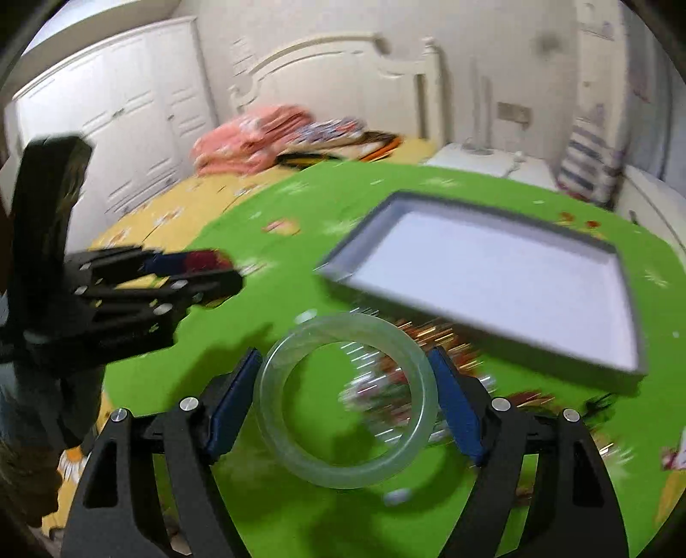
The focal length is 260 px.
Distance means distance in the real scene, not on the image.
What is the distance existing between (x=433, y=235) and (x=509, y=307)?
122mm

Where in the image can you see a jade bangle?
(345, 401)

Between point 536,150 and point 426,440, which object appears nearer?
point 426,440

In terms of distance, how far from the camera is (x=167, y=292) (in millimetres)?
117

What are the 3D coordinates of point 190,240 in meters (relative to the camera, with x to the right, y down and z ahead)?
(-0.530, -0.149, 0.787)

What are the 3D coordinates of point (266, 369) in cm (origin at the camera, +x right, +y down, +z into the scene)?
(-3.2, 3.5, 10.3)

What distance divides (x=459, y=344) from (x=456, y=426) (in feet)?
0.355

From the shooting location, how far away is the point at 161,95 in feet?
4.416

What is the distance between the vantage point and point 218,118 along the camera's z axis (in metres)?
1.867

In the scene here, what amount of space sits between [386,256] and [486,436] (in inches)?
8.66

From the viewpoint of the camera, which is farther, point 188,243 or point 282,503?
point 188,243

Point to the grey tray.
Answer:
(618, 253)

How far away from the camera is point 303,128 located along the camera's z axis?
1094mm

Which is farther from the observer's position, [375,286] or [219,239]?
[219,239]

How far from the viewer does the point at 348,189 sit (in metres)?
0.418

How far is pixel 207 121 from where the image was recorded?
1.824 meters

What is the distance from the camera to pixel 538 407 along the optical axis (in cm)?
12.4

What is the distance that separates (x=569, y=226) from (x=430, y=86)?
1092 mm

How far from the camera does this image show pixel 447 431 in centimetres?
13.5
